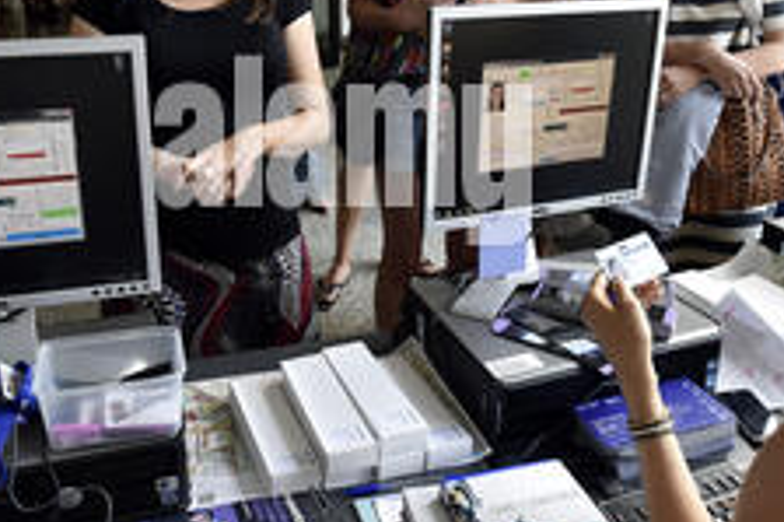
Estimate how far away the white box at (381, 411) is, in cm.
105.7
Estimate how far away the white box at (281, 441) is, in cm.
107.7
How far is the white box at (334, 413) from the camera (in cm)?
105.1
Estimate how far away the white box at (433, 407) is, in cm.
107.1
